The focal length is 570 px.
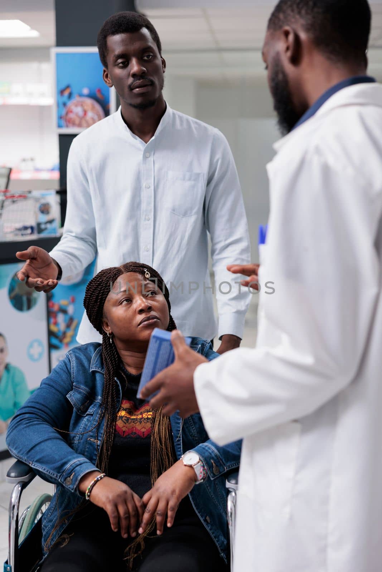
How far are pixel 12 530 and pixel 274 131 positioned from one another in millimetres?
5247

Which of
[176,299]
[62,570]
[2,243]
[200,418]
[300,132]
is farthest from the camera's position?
[2,243]

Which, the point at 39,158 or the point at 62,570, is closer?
the point at 62,570

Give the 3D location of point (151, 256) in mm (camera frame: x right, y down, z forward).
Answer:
(-132, -99, 1879)

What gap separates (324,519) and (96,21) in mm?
3982

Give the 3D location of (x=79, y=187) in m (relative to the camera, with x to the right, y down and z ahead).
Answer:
(-0.39, -0.35, 1.99)

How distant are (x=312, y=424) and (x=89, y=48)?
11.8 ft

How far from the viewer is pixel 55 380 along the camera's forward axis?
1.59m

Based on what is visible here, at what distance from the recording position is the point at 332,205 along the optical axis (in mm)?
742

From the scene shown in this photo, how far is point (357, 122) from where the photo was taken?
764mm

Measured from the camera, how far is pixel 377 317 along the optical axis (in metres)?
0.78

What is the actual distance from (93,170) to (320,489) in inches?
55.3

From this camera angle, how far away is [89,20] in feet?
13.2

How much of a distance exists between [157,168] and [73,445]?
0.93m

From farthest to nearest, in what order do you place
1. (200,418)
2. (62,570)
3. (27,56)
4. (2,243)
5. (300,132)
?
(27,56), (2,243), (200,418), (62,570), (300,132)

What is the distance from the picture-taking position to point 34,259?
1712mm

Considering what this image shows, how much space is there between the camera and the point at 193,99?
6.02 meters

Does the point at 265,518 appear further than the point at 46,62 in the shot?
No

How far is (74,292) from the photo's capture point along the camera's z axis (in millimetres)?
3502

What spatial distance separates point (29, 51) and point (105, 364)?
660 cm

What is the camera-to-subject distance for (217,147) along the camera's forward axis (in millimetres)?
1951

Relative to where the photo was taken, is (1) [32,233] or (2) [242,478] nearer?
(2) [242,478]

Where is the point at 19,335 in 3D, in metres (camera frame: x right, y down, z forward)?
(-0.94, 0.27, 3.08)
